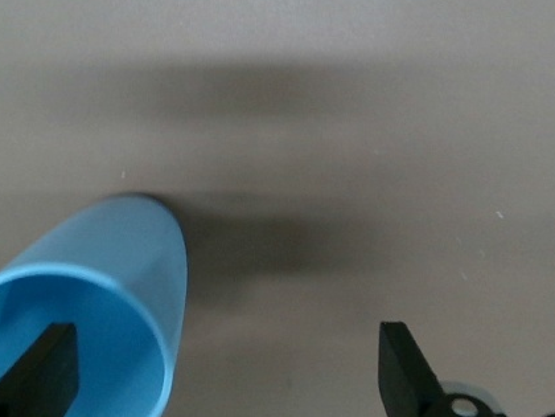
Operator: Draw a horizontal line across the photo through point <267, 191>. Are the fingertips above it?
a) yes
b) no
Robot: b)
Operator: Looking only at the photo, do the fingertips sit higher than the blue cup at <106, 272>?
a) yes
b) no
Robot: b)
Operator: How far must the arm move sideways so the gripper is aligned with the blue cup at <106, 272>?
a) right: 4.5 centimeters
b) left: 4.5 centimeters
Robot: b)
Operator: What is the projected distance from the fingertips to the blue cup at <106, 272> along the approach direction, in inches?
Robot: 0.7 inches
